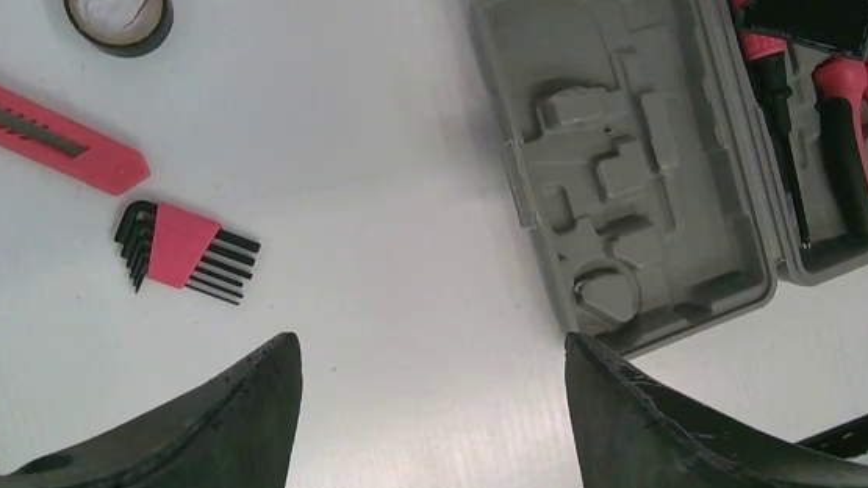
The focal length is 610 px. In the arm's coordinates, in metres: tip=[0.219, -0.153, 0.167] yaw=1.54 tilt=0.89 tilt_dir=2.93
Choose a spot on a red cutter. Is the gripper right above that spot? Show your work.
Red cutter: pixel (35, 129)
Spot straight below the gripper: (368, 311)
Offset right in the picture ≈ -0.145 m
Offset up in the picture ≈ 0.082 m
Picture right, in the arm's axes = (cos(yaw), sin(yaw)) = (cos(1.54), sin(1.54)) = (0.031, 1.000)
Picture up, in the arm's axes = (-sin(yaw), cos(yaw)) = (-1.000, 0.031)
Move = offset right × picture right + offset up × picture up = -0.145 × (0.031, 1.000) + 0.082 × (-1.000, 0.031) = (-0.086, -0.142) m
New position = tip + move = (0.219, -0.153) + (-0.086, -0.142) = (0.133, -0.295) m
Distance to move = √((-0.086)² + (-0.142)²) = 0.166 m
Lined up (within 0.02 m)? 0.166 ≥ 0.02, so no
